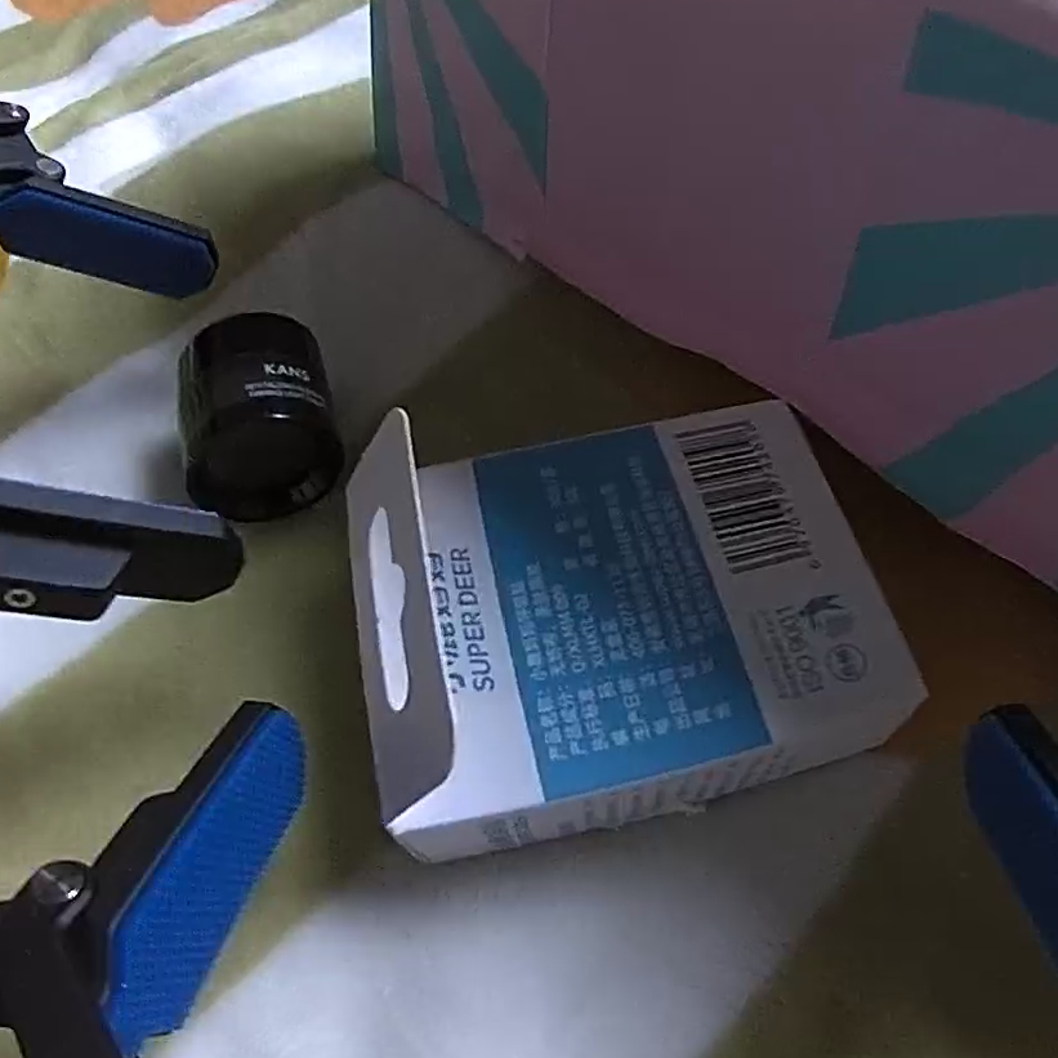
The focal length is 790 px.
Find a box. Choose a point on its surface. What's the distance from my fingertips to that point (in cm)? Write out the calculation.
Where the fingertips would meet: pixel (635, 708), depth: about 12.9 cm
Box: pixel (624, 624), depth: about 12.3 cm
Forward = object depth - fingertip depth = 12.3 - 12.9 = -0.6 cm
Right of the fingertips: about -0.2 cm
Down from the fingertips: about -1.5 cm
Total distance = sqrt(forward^2 + right^2 + down^2) = sqrt((-0.6)^2 + (-0.2)^2 + (-1.5)^2) = 1.6 cm
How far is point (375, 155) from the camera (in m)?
0.224
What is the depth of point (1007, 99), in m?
0.098
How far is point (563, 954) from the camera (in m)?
0.111
